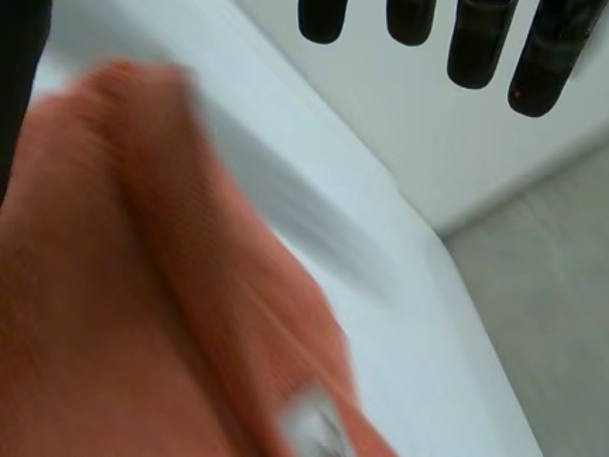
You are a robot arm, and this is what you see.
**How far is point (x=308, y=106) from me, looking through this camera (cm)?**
59.5 cm, roughly.

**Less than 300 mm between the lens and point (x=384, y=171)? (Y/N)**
N

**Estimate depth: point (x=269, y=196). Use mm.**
365 mm.

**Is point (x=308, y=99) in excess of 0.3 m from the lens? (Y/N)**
Y

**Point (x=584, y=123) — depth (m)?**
0.776 m or so.

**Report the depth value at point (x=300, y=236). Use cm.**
Depth: 37.2 cm.

